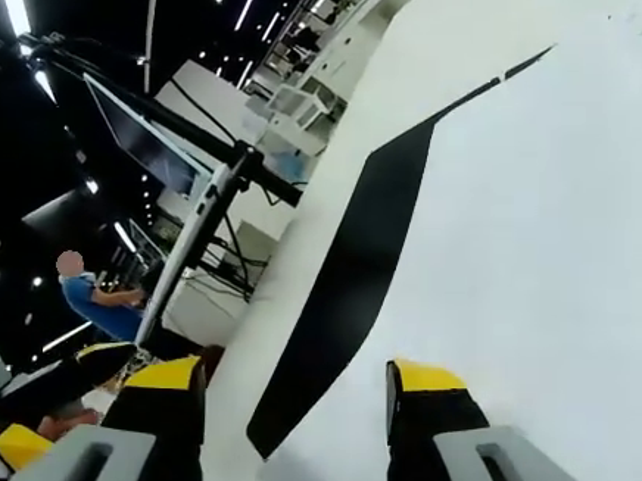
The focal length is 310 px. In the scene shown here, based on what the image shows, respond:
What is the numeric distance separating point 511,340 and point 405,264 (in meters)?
0.10

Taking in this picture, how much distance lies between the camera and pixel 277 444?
0.19 meters

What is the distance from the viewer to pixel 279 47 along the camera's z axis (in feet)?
14.75

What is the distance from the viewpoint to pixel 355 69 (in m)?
2.28

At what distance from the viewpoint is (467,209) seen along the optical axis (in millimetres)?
168

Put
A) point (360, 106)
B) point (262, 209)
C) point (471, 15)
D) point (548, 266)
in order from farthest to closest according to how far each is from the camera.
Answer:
point (262, 209)
point (360, 106)
point (471, 15)
point (548, 266)

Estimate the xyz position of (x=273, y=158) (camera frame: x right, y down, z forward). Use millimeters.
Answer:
(-605, -1060, 3869)

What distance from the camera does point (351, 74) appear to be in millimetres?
2337

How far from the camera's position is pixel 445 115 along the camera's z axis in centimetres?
24.6

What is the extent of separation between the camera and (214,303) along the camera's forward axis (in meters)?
1.50

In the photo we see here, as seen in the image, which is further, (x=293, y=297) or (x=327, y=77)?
(x=327, y=77)

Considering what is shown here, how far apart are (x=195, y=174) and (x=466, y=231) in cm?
34.4

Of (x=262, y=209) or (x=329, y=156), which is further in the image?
(x=262, y=209)

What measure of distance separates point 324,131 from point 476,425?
3349 mm

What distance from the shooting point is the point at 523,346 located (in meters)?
0.10

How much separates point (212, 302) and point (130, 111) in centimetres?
131.0

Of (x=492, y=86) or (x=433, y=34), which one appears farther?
(x=433, y=34)

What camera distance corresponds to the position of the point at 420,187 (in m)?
0.23

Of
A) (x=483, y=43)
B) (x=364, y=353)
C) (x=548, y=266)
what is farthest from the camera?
(x=483, y=43)

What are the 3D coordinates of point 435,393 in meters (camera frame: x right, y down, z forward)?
(0.038, 0.049, 0.088)

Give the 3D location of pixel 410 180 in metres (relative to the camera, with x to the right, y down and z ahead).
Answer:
(0.074, -0.049, 0.246)

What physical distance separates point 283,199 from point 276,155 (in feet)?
11.54

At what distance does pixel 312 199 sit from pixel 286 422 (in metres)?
0.32
